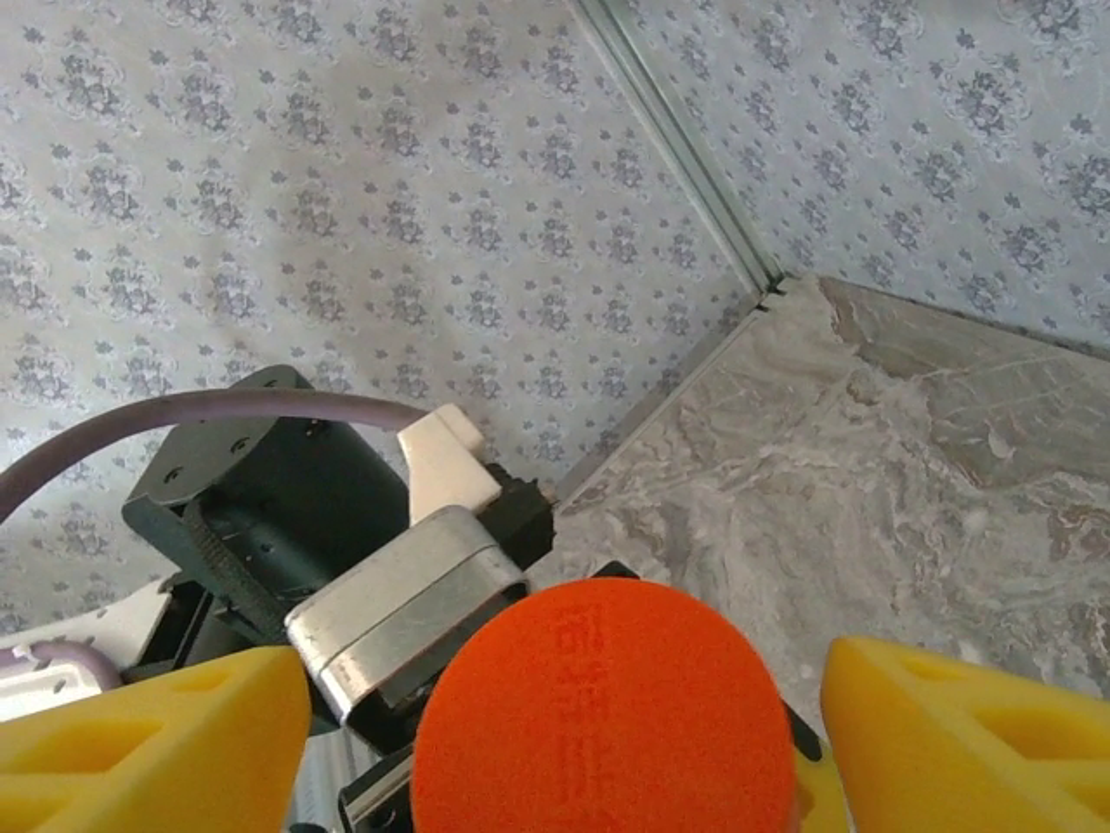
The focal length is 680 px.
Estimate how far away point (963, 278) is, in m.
0.603
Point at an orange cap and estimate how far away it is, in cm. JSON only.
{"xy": [611, 707], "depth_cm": 8.3}
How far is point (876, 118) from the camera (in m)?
0.536
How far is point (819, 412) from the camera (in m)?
0.673
